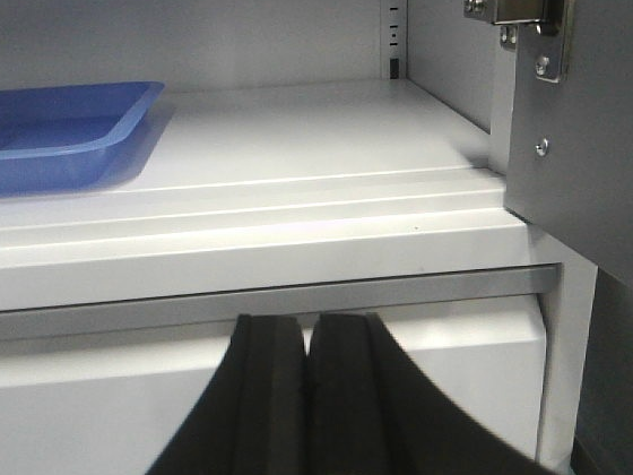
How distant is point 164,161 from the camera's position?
39.2cm

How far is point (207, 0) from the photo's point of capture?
24.71 inches

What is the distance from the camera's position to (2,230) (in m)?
0.29

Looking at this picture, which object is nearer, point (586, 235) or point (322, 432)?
point (322, 432)

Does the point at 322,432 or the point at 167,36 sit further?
the point at 167,36

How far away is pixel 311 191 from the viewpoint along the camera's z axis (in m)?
0.32

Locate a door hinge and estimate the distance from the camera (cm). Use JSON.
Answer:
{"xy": [518, 3], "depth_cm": 24.5}

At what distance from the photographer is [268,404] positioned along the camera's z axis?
3.40 inches

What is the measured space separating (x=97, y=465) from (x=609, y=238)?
0.932ft

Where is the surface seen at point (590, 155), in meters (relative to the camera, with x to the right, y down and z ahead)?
(0.112, -0.034, 0.230)

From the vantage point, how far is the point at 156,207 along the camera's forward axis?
0.31m

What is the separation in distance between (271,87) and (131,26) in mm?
175

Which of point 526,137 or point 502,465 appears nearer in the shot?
point 502,465

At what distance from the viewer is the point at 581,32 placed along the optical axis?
224 millimetres

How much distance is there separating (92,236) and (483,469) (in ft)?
0.86

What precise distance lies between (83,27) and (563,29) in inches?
22.17

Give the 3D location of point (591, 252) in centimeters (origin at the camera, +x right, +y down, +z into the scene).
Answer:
(11.5, 0.6, 23.6)

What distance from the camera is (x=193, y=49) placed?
0.65 meters
